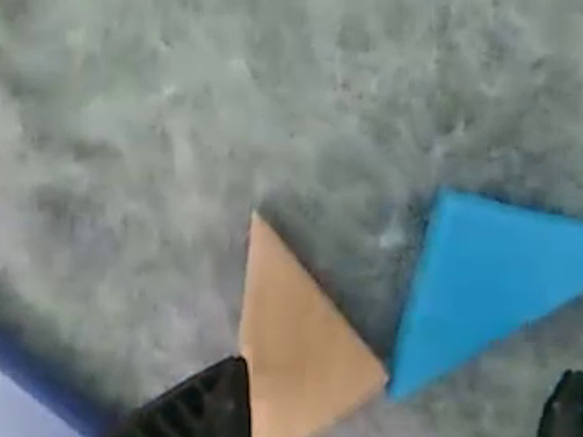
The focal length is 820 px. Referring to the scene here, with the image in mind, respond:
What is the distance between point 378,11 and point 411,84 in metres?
0.01

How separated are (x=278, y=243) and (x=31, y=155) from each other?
0.04 m

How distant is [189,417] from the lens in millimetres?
109

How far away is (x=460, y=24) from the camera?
0.13 meters

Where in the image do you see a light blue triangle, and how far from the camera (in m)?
[496,278], 0.128 m

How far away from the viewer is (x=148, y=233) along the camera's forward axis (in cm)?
13.5

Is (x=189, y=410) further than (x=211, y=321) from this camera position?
No

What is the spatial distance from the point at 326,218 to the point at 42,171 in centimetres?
4.6

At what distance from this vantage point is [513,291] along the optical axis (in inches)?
5.07

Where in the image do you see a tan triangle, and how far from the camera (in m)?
(293, 369), 0.134 m

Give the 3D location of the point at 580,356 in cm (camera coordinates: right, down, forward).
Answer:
(4.9, 2.4, 13.8)

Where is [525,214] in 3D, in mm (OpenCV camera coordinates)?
(36, -1, 127)

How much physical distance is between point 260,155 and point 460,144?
32mm

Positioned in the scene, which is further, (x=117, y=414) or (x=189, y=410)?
(x=117, y=414)

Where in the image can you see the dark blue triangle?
[8, 410]

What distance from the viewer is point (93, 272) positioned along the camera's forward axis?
0.14 m

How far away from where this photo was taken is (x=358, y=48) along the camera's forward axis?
13.0 centimetres

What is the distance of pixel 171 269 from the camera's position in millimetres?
136

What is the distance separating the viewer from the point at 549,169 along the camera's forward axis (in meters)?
0.13
